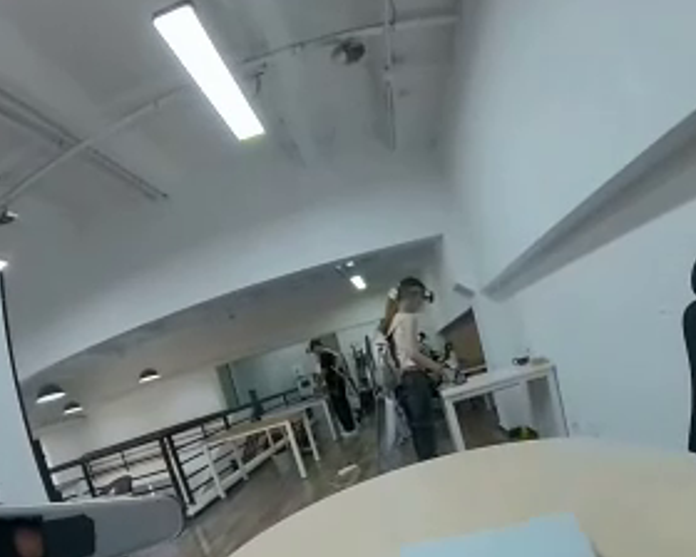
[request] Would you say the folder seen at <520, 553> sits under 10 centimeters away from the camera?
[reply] no
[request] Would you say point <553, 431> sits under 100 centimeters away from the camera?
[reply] no
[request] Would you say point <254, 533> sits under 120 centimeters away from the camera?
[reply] no
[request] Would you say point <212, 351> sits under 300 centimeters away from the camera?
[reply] no
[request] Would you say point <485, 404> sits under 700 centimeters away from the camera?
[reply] yes
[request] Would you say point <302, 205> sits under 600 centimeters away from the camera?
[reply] yes
